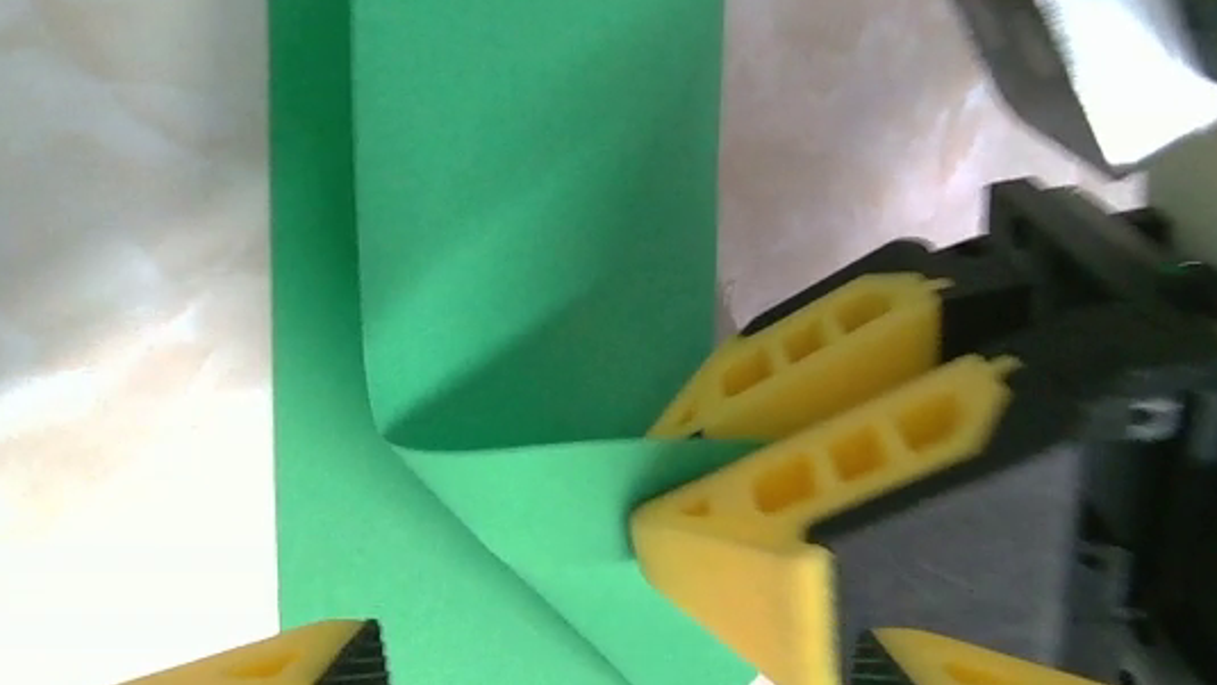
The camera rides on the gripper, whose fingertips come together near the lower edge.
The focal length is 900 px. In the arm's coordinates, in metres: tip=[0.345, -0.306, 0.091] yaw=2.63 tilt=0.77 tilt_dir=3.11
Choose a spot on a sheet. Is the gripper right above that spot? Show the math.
Sheet: pixel (494, 199)
Going straight down, the gripper lands at: (325, 500)
Error right in the image ≈ 0.032 m
Error up in the image ≈ 0.051 m
Image right, in the arm's axes = (cos(yaw), sin(yaw)) = (cos(2.63), sin(2.63)) = (-0.872, 0.490)
Image up, in the arm's axes = (-sin(yaw), cos(yaw)) = (-0.490, -0.872)
Move = error right × image right + error up × image up = 0.032 × (-0.872, 0.490) + 0.051 × (-0.490, -0.872) = (-0.053, -0.029) m
New position = tip + move = (0.345, -0.306) + (-0.053, -0.029) = (0.292, -0.335) m
Distance to move = √((-0.053)² + (-0.029)²) = 0.060 m
Lined up (within 0.02 m)? 0.060 ≥ 0.02, so no
